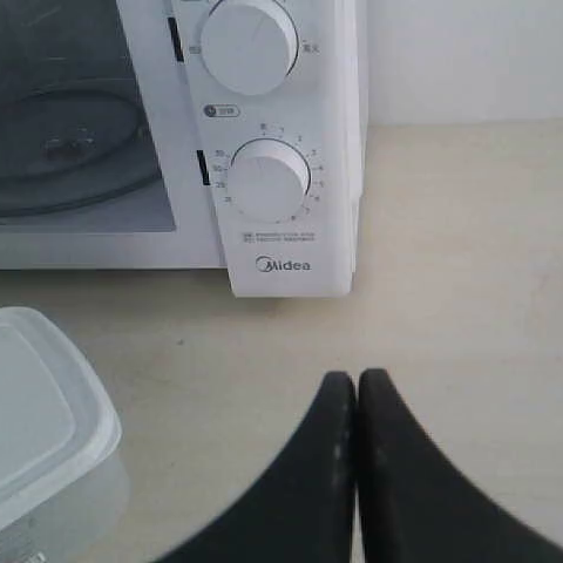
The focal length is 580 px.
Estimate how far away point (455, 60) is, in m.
0.64
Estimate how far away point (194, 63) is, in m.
0.30
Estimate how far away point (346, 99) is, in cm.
32.4
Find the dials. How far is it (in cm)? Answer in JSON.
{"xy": [268, 178], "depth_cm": 32.7}
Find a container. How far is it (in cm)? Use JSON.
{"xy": [38, 421], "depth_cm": 26.4}
